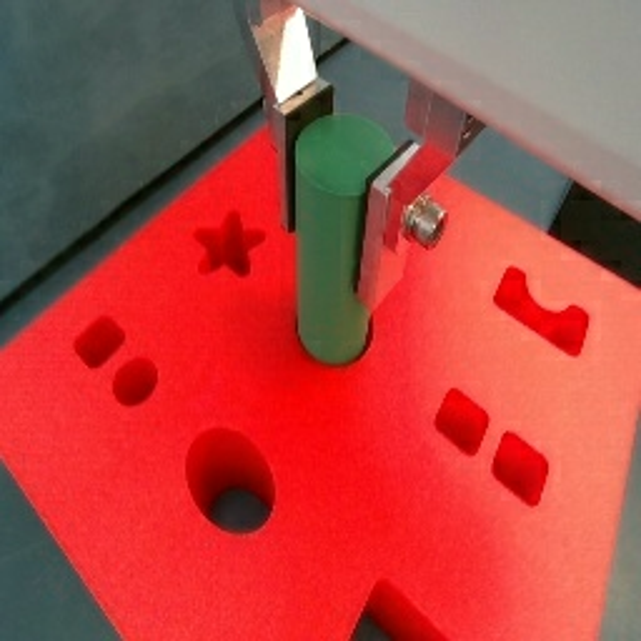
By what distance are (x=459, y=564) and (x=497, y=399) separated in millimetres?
56

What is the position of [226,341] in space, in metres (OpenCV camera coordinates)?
(-0.038, 0.006, 0.174)

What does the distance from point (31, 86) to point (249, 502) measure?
235 millimetres

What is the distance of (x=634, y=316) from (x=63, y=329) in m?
0.268

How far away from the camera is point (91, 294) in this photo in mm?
183

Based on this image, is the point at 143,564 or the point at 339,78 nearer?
the point at 143,564

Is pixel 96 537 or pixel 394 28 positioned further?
pixel 96 537

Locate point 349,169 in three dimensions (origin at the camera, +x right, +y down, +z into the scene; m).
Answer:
(0.011, -0.036, 0.122)

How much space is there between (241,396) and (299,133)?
8.0 cm

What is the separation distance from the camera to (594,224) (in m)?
0.253

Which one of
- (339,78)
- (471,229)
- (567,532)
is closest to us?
(567,532)

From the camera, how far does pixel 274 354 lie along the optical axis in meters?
0.171

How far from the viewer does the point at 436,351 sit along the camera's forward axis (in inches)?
6.87

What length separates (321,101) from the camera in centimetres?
13.2

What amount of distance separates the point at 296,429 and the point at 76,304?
113mm

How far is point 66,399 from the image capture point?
157mm

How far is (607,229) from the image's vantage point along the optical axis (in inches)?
9.84

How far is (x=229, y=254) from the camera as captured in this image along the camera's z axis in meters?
0.220

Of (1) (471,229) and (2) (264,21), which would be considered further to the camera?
(1) (471,229)

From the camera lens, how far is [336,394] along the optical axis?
16.3 centimetres

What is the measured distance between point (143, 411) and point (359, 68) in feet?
1.113

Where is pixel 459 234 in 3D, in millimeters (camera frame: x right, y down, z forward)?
(79, -36, 211)

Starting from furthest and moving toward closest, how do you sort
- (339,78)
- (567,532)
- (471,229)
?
(339,78)
(471,229)
(567,532)
